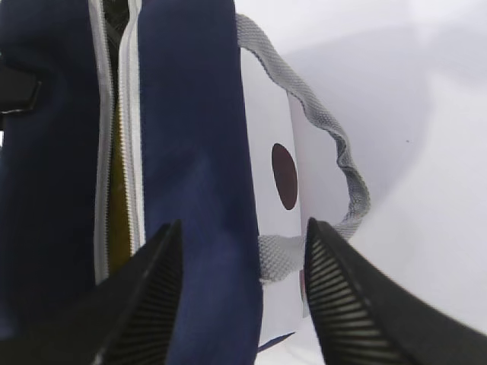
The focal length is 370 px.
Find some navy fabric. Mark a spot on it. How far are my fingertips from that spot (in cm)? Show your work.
Where the fingertips would meet: at (241, 246), depth ~ 12.1 cm
Navy fabric: at (195, 144), depth ~ 15.1 cm
Ahead = object depth - fingertip depth = 15.1 - 12.1 = 3.0 cm
Right of the fingertips ~ -1.9 cm
Down from the fingertips ~ -3.5 cm
Straight-line distance = sqrt(ahead**2 + right**2 + down**2) = sqrt(3.0**2 + (-1.9)**2 + (-3.5)**2) = 5.0 cm
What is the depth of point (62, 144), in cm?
19.6
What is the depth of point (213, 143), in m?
0.153
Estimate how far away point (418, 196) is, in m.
0.312
